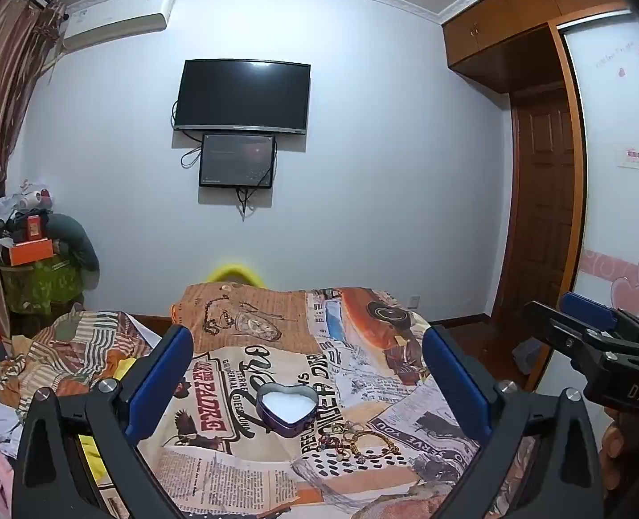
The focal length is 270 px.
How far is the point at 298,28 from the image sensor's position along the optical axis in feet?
4.175

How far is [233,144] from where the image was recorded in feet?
4.297

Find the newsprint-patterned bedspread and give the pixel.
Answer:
(227, 474)

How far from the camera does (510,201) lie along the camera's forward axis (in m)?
1.845

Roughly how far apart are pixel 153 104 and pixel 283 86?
77.8 centimetres

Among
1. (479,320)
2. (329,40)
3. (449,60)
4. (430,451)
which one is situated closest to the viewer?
(430,451)

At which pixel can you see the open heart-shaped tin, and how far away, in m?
(288,408), 0.398 m

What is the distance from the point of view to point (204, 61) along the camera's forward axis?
1.145 m

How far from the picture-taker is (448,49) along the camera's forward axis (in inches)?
58.36

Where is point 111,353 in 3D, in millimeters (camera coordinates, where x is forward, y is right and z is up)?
(712, -719, -341)

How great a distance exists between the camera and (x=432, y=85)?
156.4 cm

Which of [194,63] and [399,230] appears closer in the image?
[194,63]

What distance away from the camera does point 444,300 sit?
1990mm

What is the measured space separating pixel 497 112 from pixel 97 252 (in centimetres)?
321.6

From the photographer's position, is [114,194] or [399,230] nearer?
[114,194]

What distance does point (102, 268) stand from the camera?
4.336 feet

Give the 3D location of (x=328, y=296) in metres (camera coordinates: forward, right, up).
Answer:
(0.986, 0.032, -0.132)

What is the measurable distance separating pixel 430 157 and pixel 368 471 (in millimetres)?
1853

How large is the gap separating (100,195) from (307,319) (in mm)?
1435
